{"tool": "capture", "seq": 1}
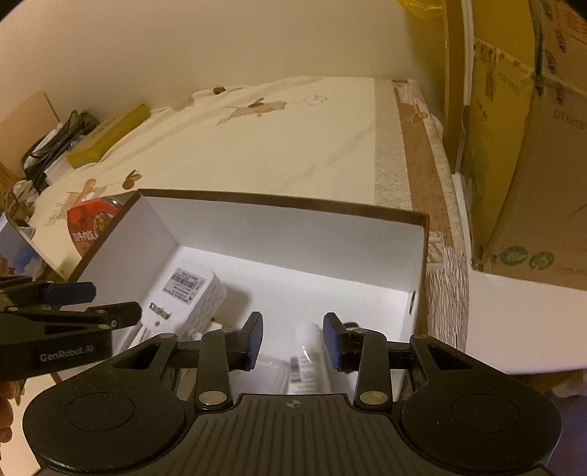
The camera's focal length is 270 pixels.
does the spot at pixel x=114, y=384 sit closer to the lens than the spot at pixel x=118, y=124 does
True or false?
true
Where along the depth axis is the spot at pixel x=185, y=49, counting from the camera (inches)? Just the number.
29.4
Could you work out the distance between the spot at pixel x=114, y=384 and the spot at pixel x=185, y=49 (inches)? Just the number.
43.5
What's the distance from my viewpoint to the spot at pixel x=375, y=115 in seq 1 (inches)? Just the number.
20.5
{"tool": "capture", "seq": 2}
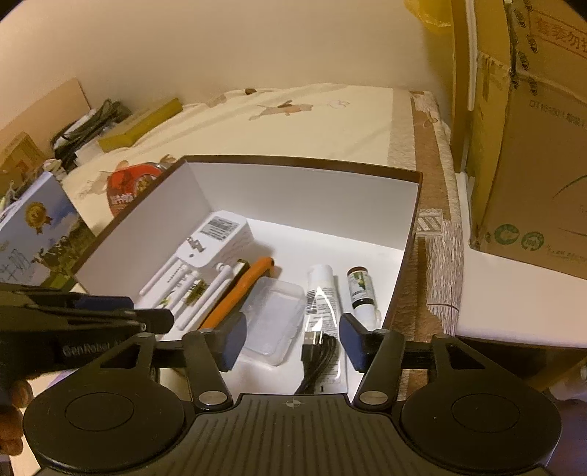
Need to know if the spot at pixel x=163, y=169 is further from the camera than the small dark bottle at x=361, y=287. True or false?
true
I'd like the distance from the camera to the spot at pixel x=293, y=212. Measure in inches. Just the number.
14.4
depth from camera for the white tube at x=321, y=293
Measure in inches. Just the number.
11.0
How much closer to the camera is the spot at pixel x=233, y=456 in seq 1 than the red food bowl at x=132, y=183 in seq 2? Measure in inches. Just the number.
15.0
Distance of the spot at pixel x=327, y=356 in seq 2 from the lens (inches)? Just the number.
9.3
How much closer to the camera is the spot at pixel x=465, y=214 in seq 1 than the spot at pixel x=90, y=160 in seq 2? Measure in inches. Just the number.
24.9
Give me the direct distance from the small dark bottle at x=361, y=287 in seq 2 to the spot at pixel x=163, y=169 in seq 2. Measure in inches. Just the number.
13.7
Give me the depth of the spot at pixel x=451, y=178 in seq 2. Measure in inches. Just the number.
15.1
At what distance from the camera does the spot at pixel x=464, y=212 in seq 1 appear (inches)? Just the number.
15.2
